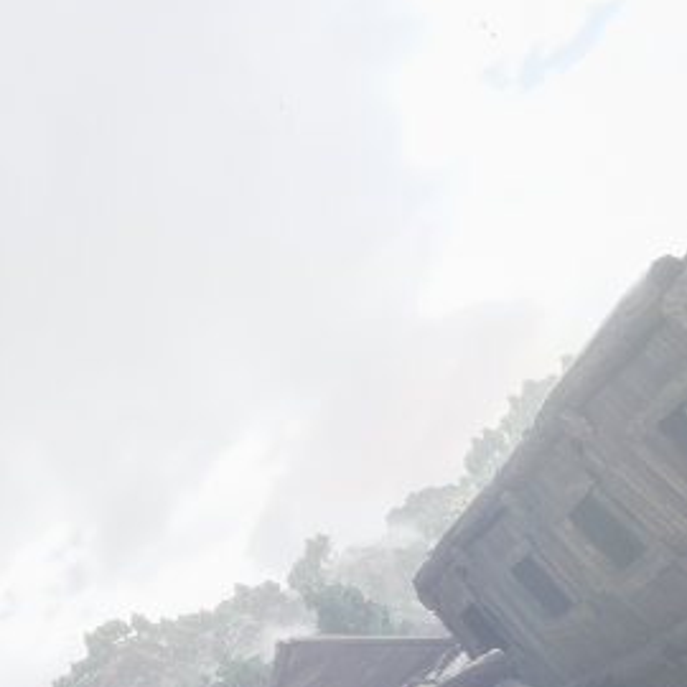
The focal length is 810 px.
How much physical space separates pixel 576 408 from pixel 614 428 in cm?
47

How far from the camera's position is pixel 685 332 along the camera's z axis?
8.98m

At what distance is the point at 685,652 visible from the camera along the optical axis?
432 inches

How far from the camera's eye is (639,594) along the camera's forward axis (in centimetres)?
1124

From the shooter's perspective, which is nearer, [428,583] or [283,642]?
[428,583]

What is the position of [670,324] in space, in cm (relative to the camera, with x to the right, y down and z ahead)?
(308, -9, 908)

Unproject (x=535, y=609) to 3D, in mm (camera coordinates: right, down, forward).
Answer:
(2850, 4216, 13199)

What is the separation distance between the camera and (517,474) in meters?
11.9

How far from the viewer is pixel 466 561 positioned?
1400 centimetres

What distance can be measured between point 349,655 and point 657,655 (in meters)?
14.7

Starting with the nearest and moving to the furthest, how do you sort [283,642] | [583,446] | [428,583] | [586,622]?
[583,446], [586,622], [428,583], [283,642]

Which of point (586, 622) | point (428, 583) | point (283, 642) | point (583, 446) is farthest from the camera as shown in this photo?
point (283, 642)

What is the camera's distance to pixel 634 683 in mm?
12165

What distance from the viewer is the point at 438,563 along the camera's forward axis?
14675mm

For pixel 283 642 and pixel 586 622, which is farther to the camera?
pixel 283 642

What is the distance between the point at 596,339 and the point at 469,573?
19.4 feet

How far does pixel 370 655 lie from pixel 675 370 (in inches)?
693

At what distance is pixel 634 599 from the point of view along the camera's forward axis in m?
11.4

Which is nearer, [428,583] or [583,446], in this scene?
[583,446]

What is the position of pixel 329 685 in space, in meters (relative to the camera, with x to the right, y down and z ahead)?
(-0.45, 10.11, 23.32)

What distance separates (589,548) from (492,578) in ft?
8.70

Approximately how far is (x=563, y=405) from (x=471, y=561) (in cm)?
441

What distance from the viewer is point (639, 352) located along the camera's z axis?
9516mm
